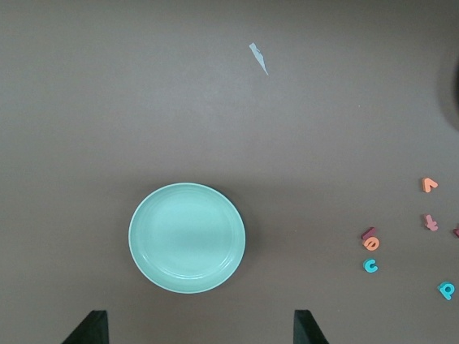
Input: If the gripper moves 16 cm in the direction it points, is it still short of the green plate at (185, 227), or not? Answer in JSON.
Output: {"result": true}
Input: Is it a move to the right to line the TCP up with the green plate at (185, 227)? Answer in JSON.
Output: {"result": false}
